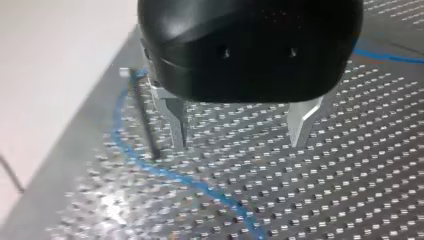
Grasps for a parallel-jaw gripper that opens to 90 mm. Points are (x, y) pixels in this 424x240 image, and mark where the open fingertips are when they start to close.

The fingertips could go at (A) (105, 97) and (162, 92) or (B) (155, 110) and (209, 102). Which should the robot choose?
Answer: A

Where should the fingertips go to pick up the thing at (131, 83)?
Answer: [[112, 82], [157, 104]]

